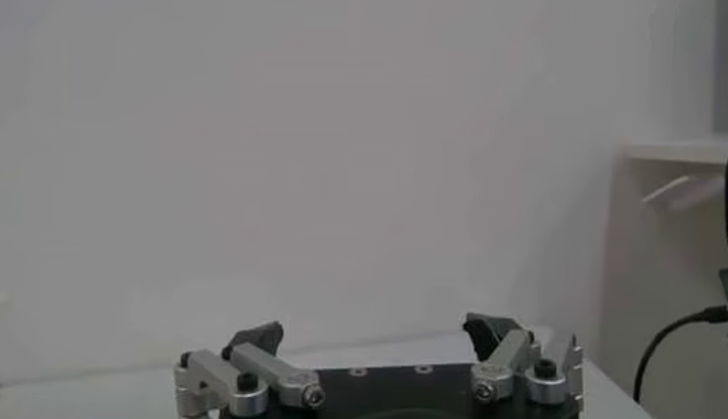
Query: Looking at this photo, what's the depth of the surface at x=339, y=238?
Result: about 56.2 centimeters
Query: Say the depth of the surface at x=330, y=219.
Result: about 55.6 centimeters
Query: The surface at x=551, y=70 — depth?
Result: about 53.1 centimeters
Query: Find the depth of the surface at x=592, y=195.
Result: about 56.0 centimeters
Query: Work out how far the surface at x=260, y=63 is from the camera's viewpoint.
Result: about 51.5 centimeters
